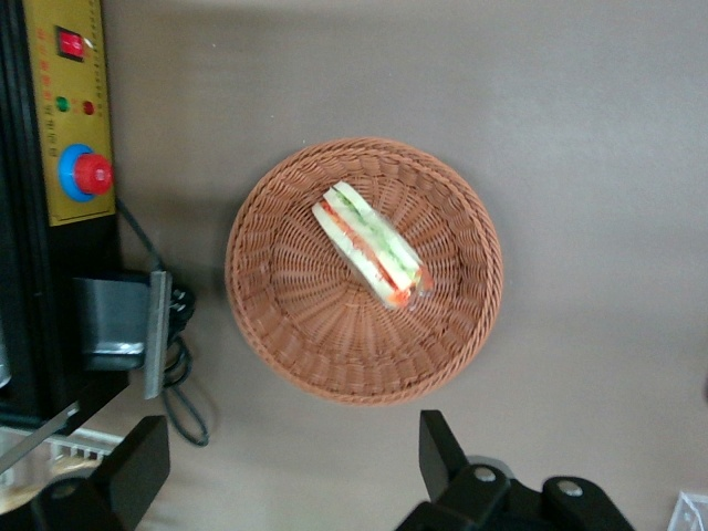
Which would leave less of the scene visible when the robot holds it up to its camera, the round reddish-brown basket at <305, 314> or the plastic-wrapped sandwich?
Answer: The round reddish-brown basket
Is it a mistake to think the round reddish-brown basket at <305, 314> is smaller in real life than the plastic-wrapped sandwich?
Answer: Yes
